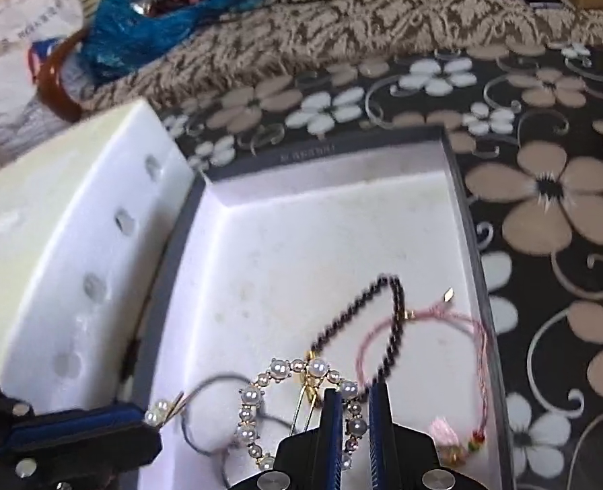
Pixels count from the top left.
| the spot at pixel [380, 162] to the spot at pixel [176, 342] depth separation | 4 cm |
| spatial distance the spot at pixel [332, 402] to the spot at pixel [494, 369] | 8 cm |
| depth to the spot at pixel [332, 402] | 11 cm |
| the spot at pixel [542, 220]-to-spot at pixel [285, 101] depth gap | 18 cm |
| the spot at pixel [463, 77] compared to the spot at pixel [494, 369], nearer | The spot at pixel [494, 369] |
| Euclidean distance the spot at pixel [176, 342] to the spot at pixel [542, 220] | 22 cm |
